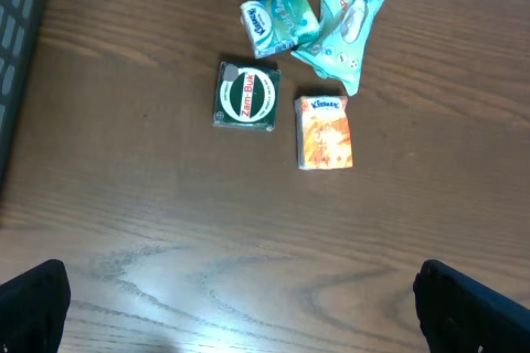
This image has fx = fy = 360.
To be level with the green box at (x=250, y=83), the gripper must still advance 28.6 cm.
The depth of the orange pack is 35.6 cm.
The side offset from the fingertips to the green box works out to 1.1 cm right.
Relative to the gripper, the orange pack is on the right.
